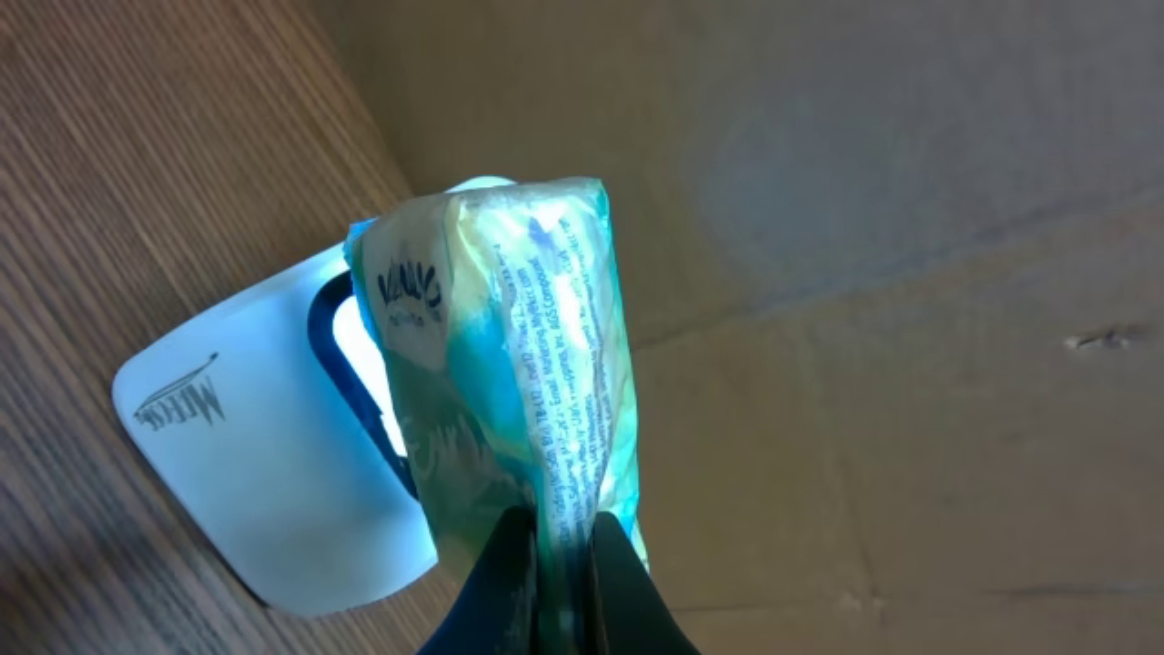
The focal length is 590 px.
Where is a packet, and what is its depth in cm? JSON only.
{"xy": [482, 266], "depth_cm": 8.2}
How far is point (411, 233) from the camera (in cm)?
8.8
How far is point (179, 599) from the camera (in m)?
0.16
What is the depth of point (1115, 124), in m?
0.17
